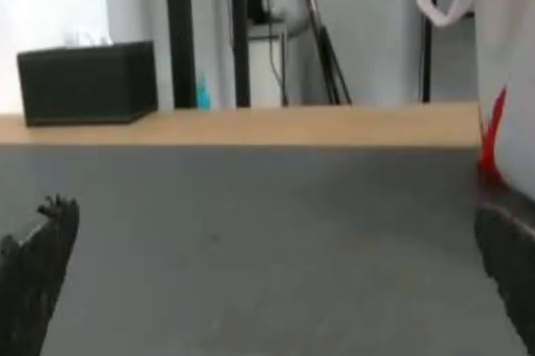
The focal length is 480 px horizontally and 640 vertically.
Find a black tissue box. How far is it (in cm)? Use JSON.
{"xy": [72, 84], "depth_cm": 79.6}
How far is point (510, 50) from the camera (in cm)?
30.8
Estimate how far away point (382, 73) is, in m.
2.882
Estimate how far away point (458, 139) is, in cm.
57.4
